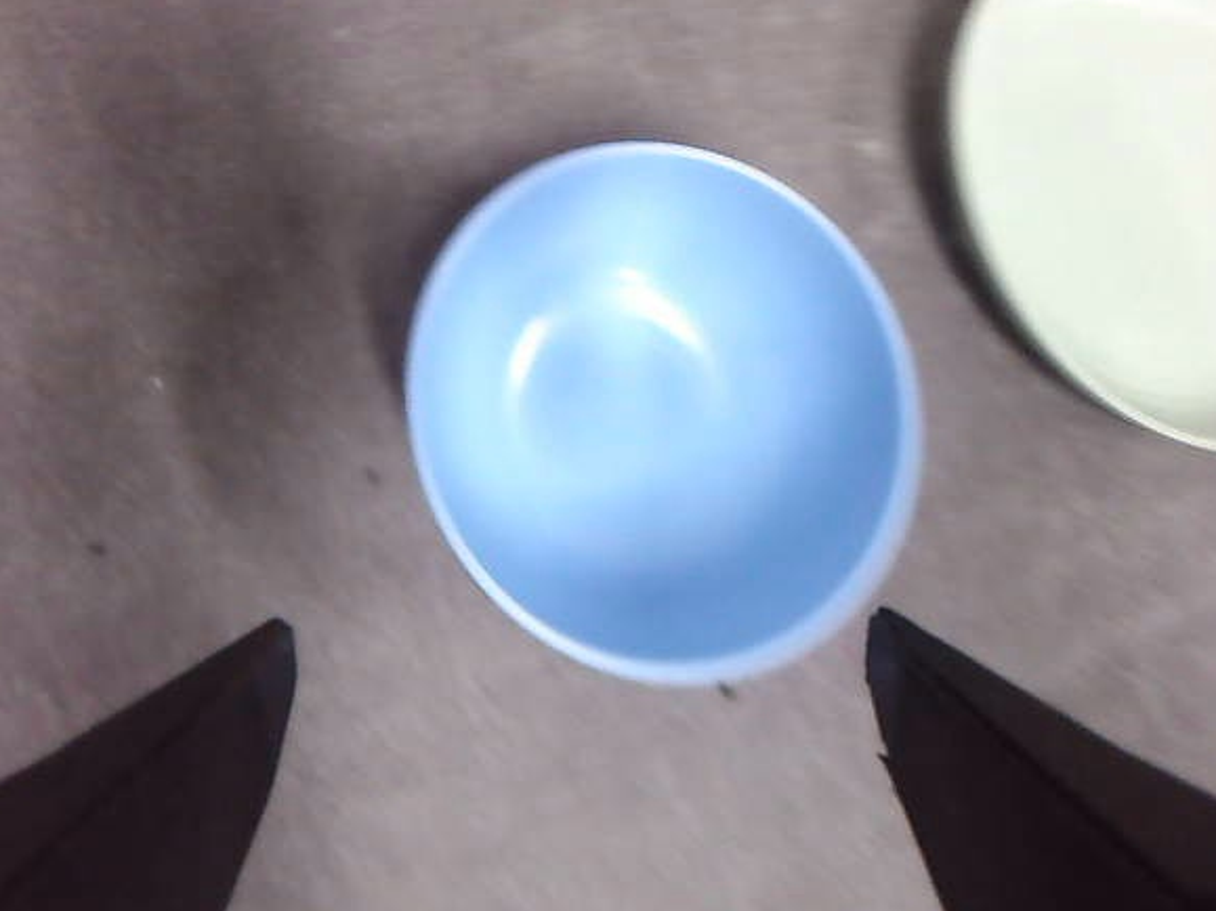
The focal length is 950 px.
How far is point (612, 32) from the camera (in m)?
0.317
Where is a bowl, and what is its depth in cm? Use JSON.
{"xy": [664, 414], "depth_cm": 29.4}
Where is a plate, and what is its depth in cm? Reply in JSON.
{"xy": [1116, 160], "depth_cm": 35.3}
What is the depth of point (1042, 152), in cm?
34.5
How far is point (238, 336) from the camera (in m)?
0.274
